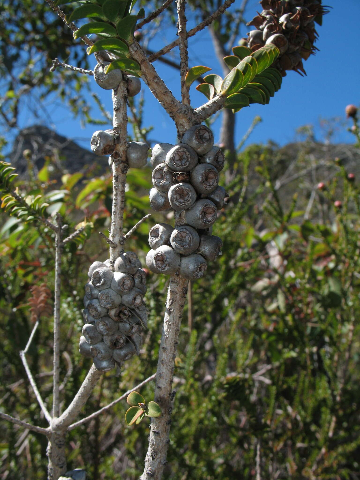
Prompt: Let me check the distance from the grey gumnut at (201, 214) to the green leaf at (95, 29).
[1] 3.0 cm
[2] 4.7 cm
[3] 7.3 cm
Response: 3

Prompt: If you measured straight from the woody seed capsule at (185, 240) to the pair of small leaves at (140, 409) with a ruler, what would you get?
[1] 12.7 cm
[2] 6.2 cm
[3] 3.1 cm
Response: 2

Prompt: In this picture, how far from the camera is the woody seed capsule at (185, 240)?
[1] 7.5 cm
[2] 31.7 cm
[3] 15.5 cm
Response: 3

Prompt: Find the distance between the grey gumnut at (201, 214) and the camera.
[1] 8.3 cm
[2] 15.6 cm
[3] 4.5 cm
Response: 2

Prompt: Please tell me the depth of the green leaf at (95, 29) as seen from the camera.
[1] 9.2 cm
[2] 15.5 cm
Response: 2

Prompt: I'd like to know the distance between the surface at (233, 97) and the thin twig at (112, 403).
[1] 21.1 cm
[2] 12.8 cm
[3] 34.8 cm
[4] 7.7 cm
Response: 2

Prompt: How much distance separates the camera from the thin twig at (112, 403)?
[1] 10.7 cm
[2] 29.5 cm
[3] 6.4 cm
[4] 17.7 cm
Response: 4

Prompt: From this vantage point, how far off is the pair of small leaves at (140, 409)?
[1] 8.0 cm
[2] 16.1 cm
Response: 2

